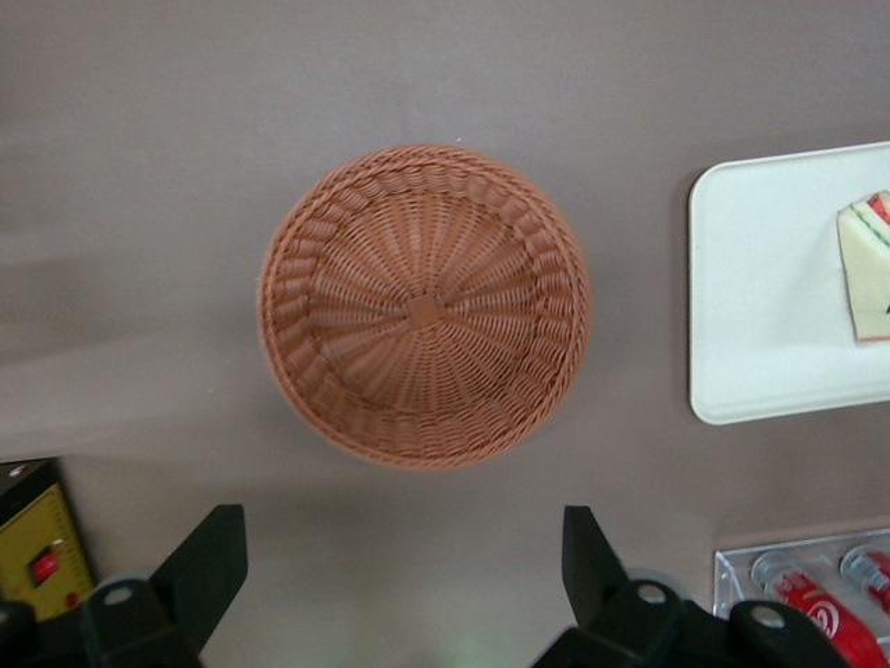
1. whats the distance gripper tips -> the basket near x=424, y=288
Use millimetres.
362 mm
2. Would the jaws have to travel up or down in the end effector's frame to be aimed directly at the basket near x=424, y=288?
up
